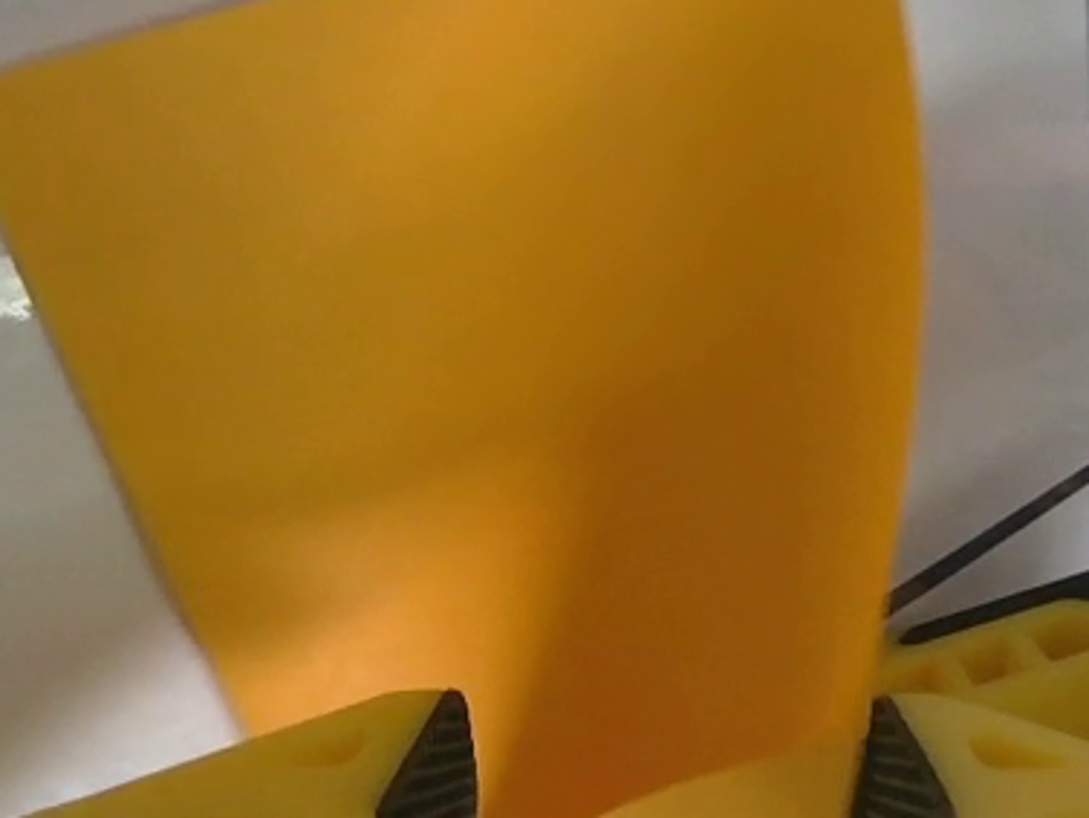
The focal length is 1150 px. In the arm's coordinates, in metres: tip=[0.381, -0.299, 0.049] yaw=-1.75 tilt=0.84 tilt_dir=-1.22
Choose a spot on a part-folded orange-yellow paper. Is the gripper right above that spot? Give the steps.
Part-folded orange-yellow paper: at (475, 278)
Where the gripper would land: (428, 634)
Error right in the image ≈ 0.005 m
Error up in the image ≈ 0.038 m
Image right, in the arm's axes = (cos(yaw), sin(yaw)) = (cos(-1.75), sin(-1.75)) = (-0.178, -0.984)
Image up, in the arm's axes = (-sin(yaw), cos(yaw)) = (0.984, -0.178)
Move = error right × image right + error up × image up = 0.005 × (-0.178, -0.984) + 0.038 × (0.984, -0.178) = (0.037, -0.012) m
Target = tip + move = (0.381, -0.299) + (0.037, -0.012) = (0.418, -0.311) m
Distance to move = √(0.037² + (-0.012)²) = 0.039 m
Lined up (within 0.02 m)? 0.039 ≥ 0.02, so no
